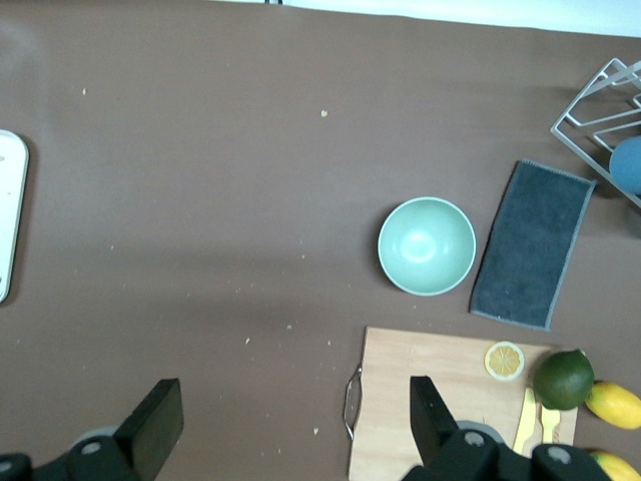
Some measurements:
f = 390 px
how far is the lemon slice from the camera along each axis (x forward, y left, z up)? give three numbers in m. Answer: [0.563, -0.265, -0.170]
